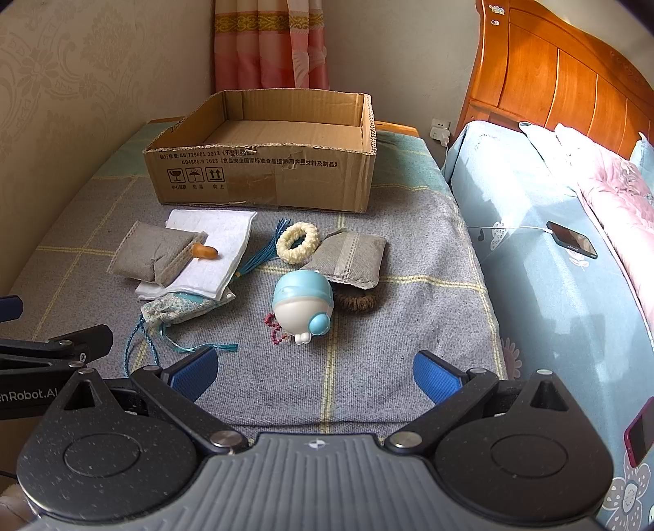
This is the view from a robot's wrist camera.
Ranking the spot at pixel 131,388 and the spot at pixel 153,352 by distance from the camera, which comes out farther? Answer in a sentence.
Of the spot at pixel 131,388 and the spot at pixel 153,352, the one with the larger depth is the spot at pixel 153,352.
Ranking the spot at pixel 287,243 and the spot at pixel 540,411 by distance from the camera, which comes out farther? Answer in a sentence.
Of the spot at pixel 287,243 and the spot at pixel 540,411, the one with the larger depth is the spot at pixel 287,243.
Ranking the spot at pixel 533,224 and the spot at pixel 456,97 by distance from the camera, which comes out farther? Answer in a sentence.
Of the spot at pixel 533,224 and the spot at pixel 456,97, the one with the larger depth is the spot at pixel 456,97.
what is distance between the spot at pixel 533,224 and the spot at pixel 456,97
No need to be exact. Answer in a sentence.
The actual distance between the spot at pixel 533,224 and the spot at pixel 456,97 is close to 83 cm.
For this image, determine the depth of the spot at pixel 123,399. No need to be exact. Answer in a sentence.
The scene depth at the spot at pixel 123,399 is 8 cm.
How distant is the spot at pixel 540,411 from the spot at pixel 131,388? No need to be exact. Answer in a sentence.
Measured point to point, the spot at pixel 131,388 and the spot at pixel 540,411 are 12 cm apart.
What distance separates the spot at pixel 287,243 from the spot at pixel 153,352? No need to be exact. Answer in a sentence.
As the crow flies, the spot at pixel 287,243 to the spot at pixel 153,352 is 16 cm.
